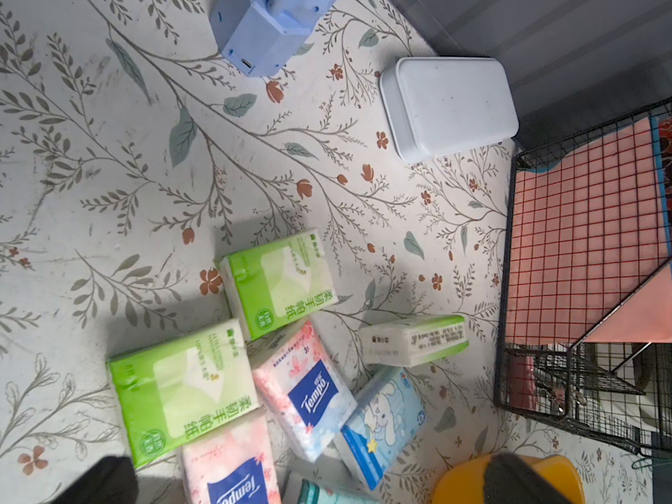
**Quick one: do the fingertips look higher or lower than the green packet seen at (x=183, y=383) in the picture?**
lower

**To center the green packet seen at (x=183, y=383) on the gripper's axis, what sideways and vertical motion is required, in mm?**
65 millimeters to the left, then 58 millimeters down

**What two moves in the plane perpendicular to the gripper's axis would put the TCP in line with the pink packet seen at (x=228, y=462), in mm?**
42 millimeters to the left, then 101 millimeters down

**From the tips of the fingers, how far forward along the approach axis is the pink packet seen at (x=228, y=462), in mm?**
~78 millimeters

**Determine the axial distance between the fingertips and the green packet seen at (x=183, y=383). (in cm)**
~9.1 centimeters

